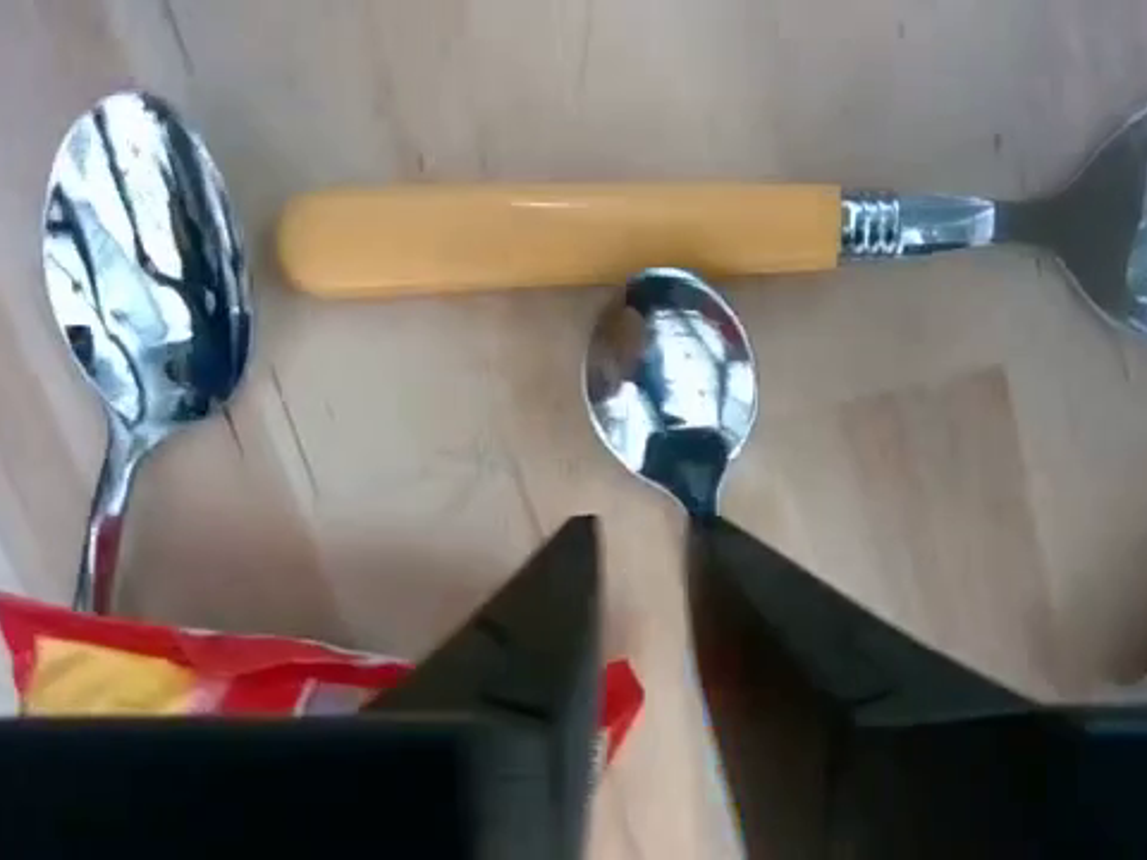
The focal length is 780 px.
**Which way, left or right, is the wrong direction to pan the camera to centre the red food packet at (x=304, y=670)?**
right

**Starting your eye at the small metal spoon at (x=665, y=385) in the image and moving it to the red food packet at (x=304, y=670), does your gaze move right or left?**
left

